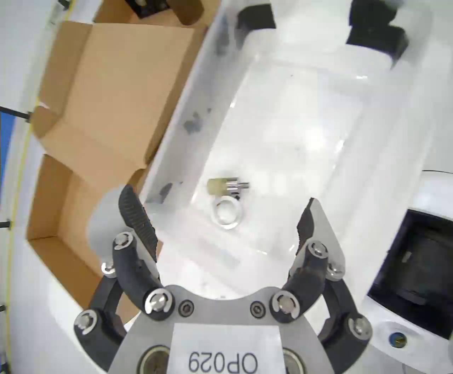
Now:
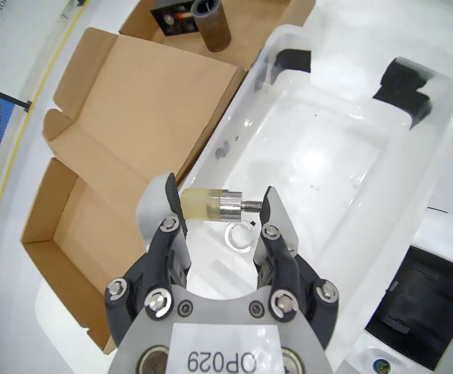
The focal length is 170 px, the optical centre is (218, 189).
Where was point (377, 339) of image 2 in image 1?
[391, 311]
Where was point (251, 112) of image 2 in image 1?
[222, 81]
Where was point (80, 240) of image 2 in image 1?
[80, 231]
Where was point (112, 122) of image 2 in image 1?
[92, 112]
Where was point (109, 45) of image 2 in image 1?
[85, 36]
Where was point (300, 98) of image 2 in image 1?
[275, 60]
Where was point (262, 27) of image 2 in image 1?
out of view
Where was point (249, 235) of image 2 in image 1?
[234, 210]
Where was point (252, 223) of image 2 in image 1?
[237, 197]
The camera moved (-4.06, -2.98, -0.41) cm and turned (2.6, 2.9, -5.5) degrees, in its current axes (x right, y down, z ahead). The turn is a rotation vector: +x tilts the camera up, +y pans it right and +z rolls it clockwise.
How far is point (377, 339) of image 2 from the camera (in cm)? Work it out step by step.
Match in image 1: (391, 311)
Lens distortion: too large to triangulate
Depth by eye ~ 41.7 cm
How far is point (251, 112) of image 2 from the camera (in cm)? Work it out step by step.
Match in image 1: (222, 81)
Lens distortion: small
With the camera's turn undone = (222, 81) rotated by (-2.6, -2.9, 5.5) degrees = (223, 92)
Shift in x = 223 - 251 = -28 px
Pixels from centre = 223 - 218 = 5 px
Depth = (focal length * move right - pixels from centre * move ahead) / shift = (170 * (-4.06) - 5 * (-0.41)) / (-28) = (-690.2 - (-2.05)) / (-28) = -688.15 / (-28) = 24.6 cm
